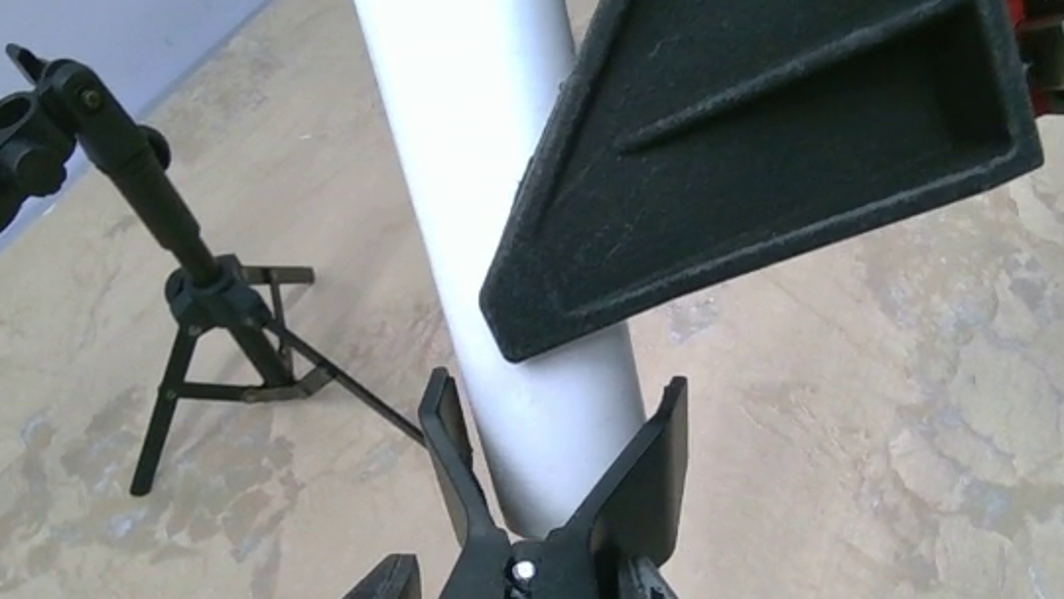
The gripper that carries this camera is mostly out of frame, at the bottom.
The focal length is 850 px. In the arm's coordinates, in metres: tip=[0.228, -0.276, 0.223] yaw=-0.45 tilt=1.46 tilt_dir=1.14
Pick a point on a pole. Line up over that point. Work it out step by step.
Pole: pixel (460, 6)
Spot straight below the gripper: (523, 572)
Gap right in the picture ≈ 0.005 m (measured parallel to the ground, though from here the point appears left of the landing spot)
Gap up in the picture ≈ 0.051 m
Picture right, in the arm's axes = (cos(yaw), sin(yaw)) = (cos(-0.45), sin(-0.45)) = (0.900, -0.435)
Picture up, in the arm's axes = (-sin(yaw), cos(yaw)) = (0.435, 0.900)
Move = gap right × picture right + gap up × picture up = 0.005 × (0.900, -0.435) + 0.051 × (0.435, 0.900) = (0.027, 0.044) m
Goal = tip + move = (0.228, -0.276) + (0.027, 0.044) = (0.255, -0.232) m
Distance to move = √(0.027² + 0.044²) = 0.052 m
Lined up before moving (within 0.02 m)? 0.052 ≥ 0.02, so no
